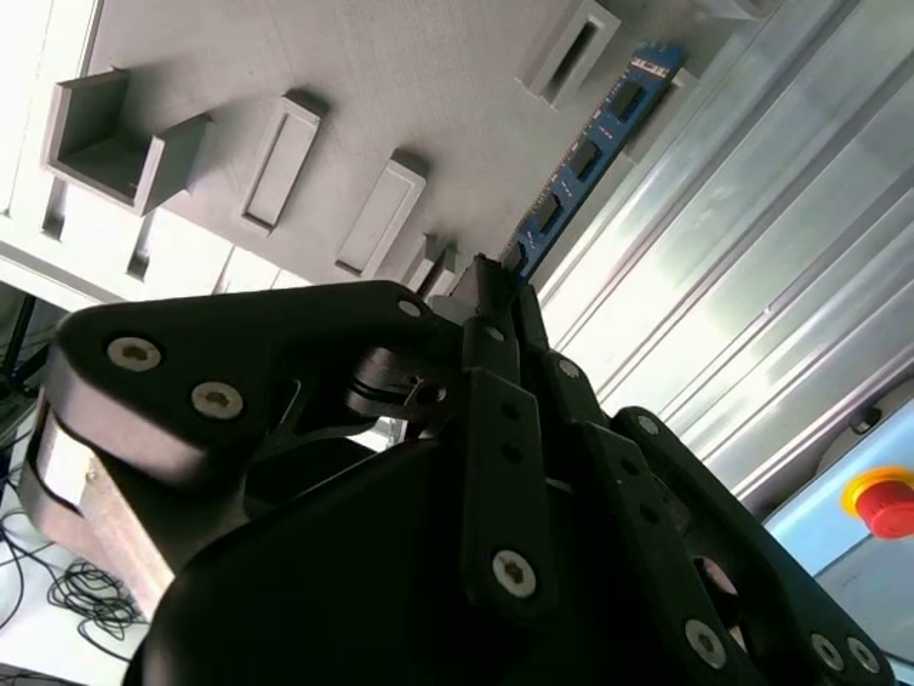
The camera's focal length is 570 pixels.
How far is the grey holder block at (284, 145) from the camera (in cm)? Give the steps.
Physical size ≈ 5.7 cm
Edges: (251, 224), (305, 99)
Apparent size = √((305 − 251)² + (224 − 99)²) = 136 px
Depth = focal length × physical size / apparent size = 570 × 5.7 / 136 = 23.9 cm
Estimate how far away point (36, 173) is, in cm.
24.8
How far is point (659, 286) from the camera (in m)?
0.272
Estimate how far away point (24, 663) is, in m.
1.716
